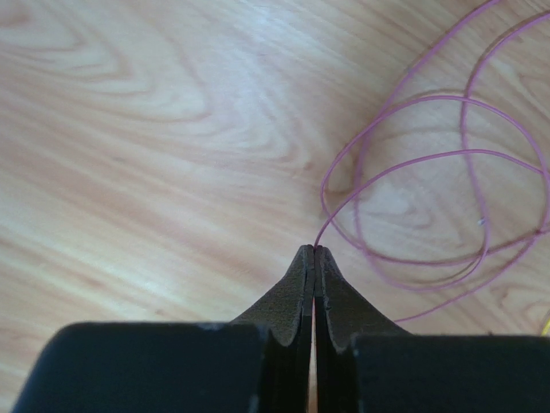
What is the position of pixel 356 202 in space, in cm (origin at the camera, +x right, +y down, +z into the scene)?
(3.4, -0.2, 15.3)

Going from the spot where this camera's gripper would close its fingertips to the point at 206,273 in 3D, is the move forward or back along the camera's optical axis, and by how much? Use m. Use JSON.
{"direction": "forward", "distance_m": 0.045}

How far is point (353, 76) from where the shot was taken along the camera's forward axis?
12.6cm

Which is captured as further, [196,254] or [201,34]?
[196,254]

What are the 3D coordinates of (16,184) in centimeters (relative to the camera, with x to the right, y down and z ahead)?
(-11.8, -1.0, 18.5)

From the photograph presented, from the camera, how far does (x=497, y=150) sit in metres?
0.13

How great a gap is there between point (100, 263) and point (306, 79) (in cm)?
14.5

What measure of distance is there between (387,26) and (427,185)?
0.06 m

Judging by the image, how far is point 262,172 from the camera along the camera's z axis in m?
0.15

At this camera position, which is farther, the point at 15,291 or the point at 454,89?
the point at 15,291

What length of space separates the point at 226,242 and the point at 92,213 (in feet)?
0.21

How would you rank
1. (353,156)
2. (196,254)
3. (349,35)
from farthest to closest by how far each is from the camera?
(196,254)
(353,156)
(349,35)

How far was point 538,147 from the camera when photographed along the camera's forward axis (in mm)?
125

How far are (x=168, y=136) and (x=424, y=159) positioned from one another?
3.98 inches

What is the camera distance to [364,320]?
3.00 inches

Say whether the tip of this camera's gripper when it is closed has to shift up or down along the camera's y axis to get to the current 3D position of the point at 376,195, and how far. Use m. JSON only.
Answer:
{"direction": "up", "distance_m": 0.025}

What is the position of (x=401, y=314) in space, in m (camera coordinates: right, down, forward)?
(0.064, 0.055, 0.182)

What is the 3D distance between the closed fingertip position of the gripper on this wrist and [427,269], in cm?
5.7

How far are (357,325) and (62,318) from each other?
0.22 meters

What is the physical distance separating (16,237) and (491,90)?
0.752ft

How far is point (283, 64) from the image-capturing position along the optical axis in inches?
5.10

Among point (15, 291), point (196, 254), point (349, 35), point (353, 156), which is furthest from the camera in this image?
point (15, 291)

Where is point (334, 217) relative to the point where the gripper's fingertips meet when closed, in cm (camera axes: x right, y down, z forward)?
(1.0, -1.6, 1.1)

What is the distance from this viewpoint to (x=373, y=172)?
14.4 cm

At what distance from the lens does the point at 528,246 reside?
0.15m

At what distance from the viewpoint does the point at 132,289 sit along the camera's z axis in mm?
211
